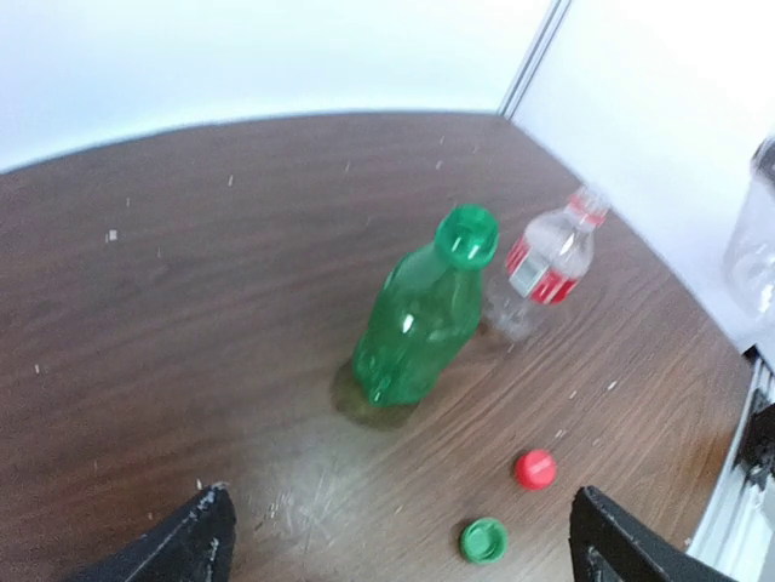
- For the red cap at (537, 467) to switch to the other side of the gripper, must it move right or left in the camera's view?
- Left.
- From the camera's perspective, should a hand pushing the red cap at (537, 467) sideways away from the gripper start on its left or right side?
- Left.
